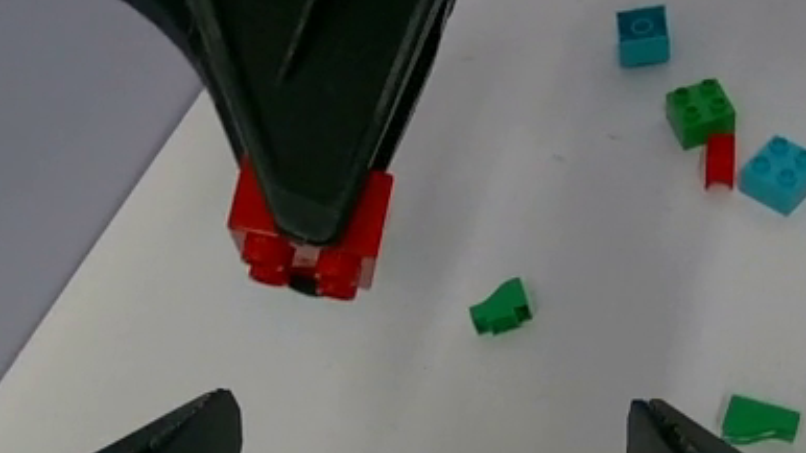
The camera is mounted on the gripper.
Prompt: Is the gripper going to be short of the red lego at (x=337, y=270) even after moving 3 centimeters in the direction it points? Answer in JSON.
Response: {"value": true}

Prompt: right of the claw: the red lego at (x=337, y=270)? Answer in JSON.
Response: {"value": false}

